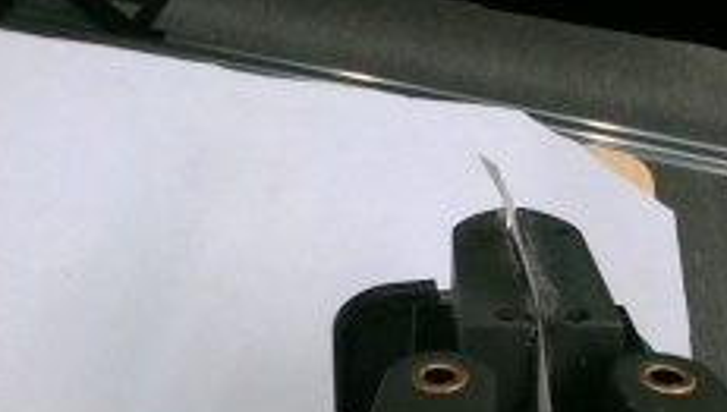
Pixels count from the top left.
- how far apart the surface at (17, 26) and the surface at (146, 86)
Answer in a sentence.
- The segment joining the surface at (17, 26) and the surface at (146, 86) has a length of 1.35 metres.
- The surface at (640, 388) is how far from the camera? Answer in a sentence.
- Along the camera's viewing axis, the surface at (640, 388) is 0.07 metres out.
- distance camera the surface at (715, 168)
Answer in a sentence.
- The camera is separated from the surface at (715, 168) by 1.33 metres.
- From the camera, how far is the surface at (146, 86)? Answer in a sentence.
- The camera is separated from the surface at (146, 86) by 0.48 metres.
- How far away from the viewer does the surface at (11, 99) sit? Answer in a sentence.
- Looking through the camera, the surface at (11, 99) is about 0.47 metres away.
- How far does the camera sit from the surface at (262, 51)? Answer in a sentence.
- From the viewpoint of this photo, the surface at (262, 51) is 1.53 metres away.
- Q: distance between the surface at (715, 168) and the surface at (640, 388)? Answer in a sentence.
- Taking depth into account, the surface at (715, 168) and the surface at (640, 388) are 1.44 metres apart.
